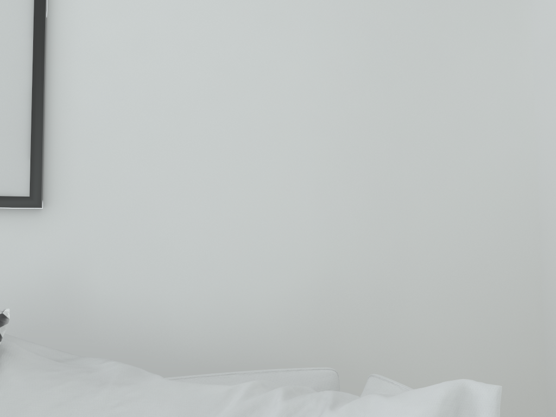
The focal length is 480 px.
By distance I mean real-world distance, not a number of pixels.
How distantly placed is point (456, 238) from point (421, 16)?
1.76ft

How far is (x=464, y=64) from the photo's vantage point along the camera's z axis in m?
1.18

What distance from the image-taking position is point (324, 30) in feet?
3.51

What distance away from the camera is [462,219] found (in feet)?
3.78

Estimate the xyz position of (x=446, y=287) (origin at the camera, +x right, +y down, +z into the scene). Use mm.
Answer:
(394, 185, 1128)

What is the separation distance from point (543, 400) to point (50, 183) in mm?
1234

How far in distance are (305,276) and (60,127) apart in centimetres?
56

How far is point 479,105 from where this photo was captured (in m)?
1.19

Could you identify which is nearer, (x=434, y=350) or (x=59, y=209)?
(x=59, y=209)

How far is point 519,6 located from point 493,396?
3.83 ft

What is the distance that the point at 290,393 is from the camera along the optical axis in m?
0.51

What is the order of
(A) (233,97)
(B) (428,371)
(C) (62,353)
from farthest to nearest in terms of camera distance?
(B) (428,371)
(A) (233,97)
(C) (62,353)

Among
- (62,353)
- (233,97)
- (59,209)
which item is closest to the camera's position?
(62,353)

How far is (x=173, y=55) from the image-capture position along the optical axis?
3.16ft

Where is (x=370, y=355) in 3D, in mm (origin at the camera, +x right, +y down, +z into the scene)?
(202, 323, 1058)

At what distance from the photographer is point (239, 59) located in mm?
1007

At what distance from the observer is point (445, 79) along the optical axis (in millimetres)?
1163

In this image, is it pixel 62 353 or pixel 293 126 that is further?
pixel 293 126

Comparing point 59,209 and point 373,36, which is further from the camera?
point 373,36

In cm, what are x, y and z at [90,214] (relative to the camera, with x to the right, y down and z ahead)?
(-35, 1, 90)

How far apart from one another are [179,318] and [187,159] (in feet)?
1.02

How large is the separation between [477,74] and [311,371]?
849 millimetres

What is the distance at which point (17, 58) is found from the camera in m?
0.87
